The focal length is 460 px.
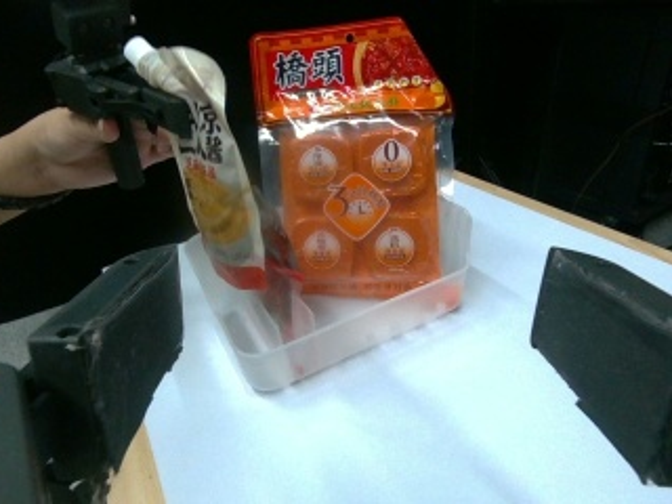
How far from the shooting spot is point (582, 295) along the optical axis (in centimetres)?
7.7

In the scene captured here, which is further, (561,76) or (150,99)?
(561,76)

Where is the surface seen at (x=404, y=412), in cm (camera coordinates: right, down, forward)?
(5.0, 11.9, 34.2)

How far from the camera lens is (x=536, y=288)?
45.5 centimetres

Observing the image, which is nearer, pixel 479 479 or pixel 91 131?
pixel 479 479

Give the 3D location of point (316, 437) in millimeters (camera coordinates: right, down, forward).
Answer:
(-15, 134, 329)

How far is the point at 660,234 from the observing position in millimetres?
1644

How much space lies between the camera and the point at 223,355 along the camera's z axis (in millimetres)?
412

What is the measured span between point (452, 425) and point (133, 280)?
305mm

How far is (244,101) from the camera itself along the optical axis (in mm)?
1251

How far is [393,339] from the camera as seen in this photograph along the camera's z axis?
0.410m

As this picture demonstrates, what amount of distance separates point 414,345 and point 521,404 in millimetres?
96

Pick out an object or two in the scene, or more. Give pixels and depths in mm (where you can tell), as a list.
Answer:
- spouted sauce pouch (211, 158): 284 mm
- orange snack pack (355, 166): 424 mm
- clear plastic tub (351, 324)

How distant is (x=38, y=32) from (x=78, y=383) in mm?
1217

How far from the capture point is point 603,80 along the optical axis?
54.91 inches

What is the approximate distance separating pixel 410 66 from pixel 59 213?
117.8 centimetres

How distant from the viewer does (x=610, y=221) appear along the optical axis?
1577 millimetres
